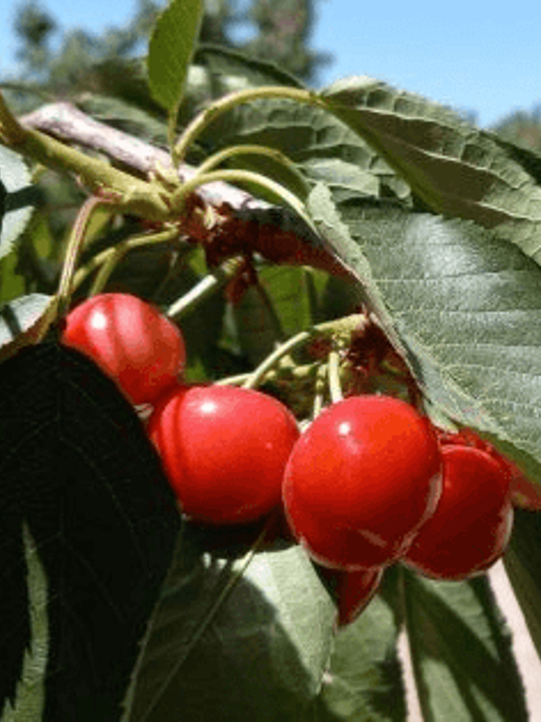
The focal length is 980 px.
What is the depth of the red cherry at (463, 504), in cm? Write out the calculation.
Endpoints: (487, 451), (441, 581)
Actual size ≈ 2.3 cm
Apparent size = sqrt((487 - 441)^2 + (581 - 451)^2) = 138 px
Depth = focal length * actual size / apparent size = 980 * 2.3 / 138 = 16.3 cm
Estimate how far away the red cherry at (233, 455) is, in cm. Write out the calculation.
Endpoints: (149, 433), (299, 433)
Actual size ≈ 2.4 cm
Apparent size = 299 - 149 = 150 px
Depth = focal length * actual size / apparent size = 980 * 2.4 / 150 = 15.7 cm
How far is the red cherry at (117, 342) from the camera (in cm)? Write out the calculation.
Endpoints: (83, 301), (178, 386)
Actual size ≈ 2.1 cm
Apparent size = sqrt((178 - 83)^2 + (386 - 301)^2) = 127 px
Depth = focal length * actual size / apparent size = 980 * 2.1 / 127 = 16.2 cm
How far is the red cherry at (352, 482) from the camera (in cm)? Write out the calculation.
Endpoints: (361, 395), (361, 571)
Actual size ≈ 2.7 cm
Apparent size = 571 - 395 = 176 px
Depth = focal length * actual size / apparent size = 980 * 2.7 / 176 = 15.0 cm
